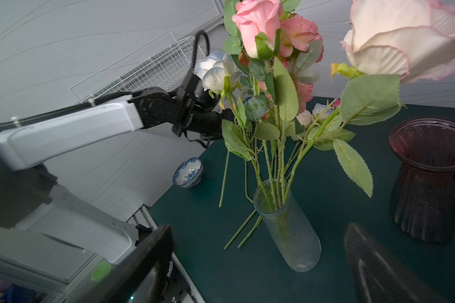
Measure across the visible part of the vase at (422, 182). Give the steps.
Actual size ≈ 21.7 cm
Edges: (406, 233), (444, 118)
Apparent size = √((444 - 406)² + (233 - 118)²) = 121 px
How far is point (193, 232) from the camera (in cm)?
57.9
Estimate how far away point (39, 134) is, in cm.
28.9
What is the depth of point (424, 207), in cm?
31.6
